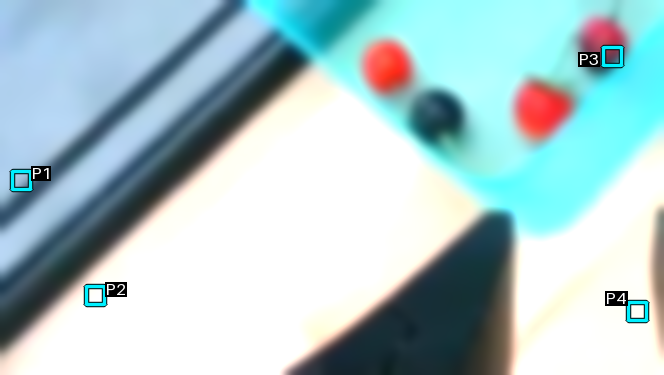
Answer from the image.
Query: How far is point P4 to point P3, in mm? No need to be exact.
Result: 112
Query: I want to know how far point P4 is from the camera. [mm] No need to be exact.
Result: 262
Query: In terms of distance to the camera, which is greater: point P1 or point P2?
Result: point P1
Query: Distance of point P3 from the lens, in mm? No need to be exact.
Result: 305
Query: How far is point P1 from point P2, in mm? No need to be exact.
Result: 1602
